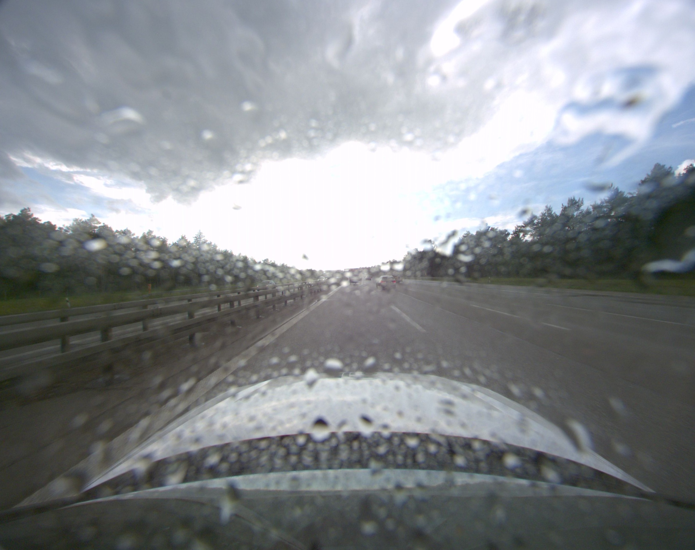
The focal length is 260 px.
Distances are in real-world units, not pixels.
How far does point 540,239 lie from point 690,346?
159 feet

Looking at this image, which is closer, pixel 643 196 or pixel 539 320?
pixel 539 320

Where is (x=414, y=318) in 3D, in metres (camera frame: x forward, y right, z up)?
(9.12, 2.18, -1.57)

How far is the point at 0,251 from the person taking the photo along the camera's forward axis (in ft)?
110

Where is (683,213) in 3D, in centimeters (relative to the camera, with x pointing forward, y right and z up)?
(2601, 3315, 595)

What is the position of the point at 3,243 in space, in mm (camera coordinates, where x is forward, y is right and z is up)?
(35608, -47788, 4100)

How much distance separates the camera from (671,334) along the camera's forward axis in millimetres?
6160

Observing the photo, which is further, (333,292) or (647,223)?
(647,223)

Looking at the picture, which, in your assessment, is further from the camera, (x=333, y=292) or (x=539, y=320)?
(x=333, y=292)

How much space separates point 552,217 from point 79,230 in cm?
8624

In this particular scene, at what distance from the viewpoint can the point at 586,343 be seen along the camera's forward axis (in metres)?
5.52

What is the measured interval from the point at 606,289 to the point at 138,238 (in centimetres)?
8086

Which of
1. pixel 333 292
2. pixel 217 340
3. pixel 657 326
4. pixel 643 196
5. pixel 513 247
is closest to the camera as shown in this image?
pixel 217 340

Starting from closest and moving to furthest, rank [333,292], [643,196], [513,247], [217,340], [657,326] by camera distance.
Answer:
[217,340] < [657,326] < [333,292] < [643,196] < [513,247]

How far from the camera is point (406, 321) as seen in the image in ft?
27.1

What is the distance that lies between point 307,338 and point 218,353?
196cm

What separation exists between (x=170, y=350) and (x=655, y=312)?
605 inches

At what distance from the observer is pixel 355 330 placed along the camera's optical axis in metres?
7.20

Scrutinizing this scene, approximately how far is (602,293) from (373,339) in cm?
2098

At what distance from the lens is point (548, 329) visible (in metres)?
6.90

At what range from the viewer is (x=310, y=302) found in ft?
50.8

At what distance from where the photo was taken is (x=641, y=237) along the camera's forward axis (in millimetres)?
28086

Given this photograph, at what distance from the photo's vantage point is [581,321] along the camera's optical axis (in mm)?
7873
